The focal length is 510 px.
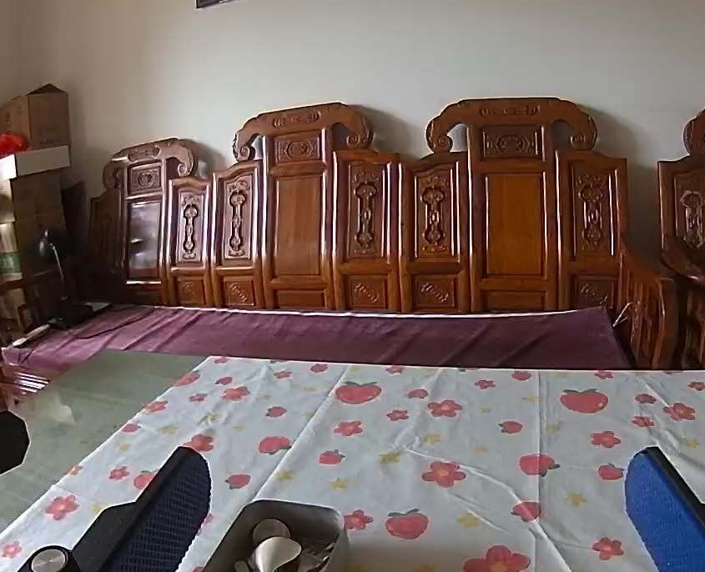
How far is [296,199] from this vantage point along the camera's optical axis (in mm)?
1732

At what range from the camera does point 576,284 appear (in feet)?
4.666

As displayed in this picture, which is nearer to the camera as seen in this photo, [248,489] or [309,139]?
[248,489]

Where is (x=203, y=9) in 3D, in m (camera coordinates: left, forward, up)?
(0.609, 1.741, 1.072)

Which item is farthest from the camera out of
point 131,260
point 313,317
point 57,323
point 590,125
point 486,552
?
point 131,260

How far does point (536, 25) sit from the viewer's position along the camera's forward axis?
4.538ft

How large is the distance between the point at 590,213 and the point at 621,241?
4.90 inches

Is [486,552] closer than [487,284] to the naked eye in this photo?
Yes

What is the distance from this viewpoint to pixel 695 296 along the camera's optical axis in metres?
0.995

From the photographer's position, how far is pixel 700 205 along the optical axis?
127.4cm

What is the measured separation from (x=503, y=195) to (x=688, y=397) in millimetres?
913

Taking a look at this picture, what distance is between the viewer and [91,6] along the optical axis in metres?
1.914

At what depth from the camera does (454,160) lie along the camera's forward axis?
5.053 feet

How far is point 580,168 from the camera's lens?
139.8 centimetres

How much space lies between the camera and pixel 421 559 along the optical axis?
1.618 feet

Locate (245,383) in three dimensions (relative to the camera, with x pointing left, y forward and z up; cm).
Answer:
(20.8, 96.5, -18.4)

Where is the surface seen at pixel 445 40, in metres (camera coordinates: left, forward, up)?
(-0.276, 1.498, 0.791)

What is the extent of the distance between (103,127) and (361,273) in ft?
4.556

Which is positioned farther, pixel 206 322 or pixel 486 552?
pixel 206 322

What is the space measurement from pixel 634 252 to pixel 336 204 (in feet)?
3.073

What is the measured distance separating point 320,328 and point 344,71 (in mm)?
858

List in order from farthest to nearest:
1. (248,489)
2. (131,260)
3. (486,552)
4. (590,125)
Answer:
1. (131,260)
2. (590,125)
3. (248,489)
4. (486,552)

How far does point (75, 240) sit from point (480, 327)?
180.2 centimetres
